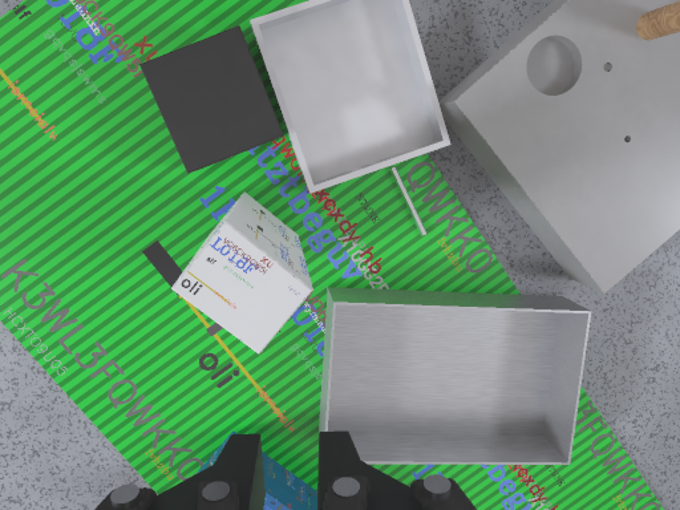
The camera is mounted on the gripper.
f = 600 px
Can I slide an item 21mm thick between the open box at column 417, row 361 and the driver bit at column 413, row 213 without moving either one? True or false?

true

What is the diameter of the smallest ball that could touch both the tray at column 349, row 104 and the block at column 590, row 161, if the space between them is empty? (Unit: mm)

about 4mm

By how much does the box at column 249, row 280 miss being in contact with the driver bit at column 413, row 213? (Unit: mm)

about 80mm

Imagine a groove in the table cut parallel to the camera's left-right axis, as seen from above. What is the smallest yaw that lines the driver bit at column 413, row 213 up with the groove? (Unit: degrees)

about 63 degrees

